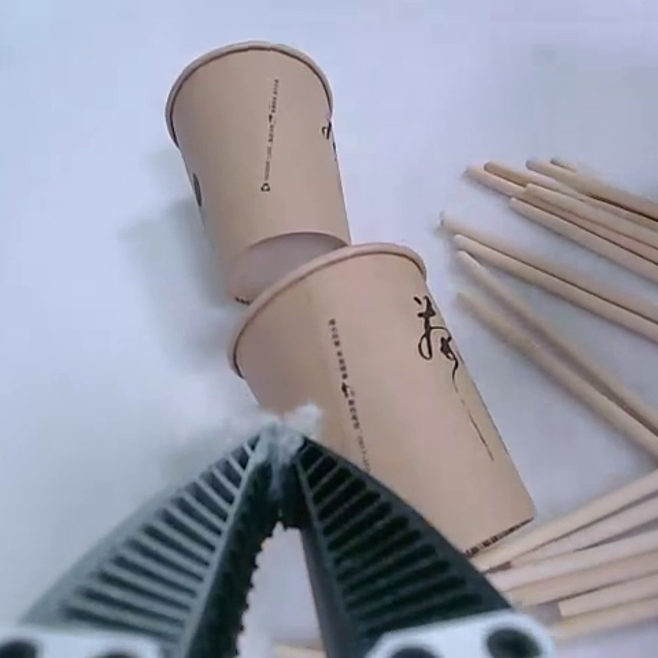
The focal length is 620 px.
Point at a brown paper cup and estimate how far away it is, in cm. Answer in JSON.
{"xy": [248, 110], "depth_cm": 23.2}
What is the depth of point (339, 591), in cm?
8.9
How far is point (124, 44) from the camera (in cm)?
39.2
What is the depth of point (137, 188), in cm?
31.6
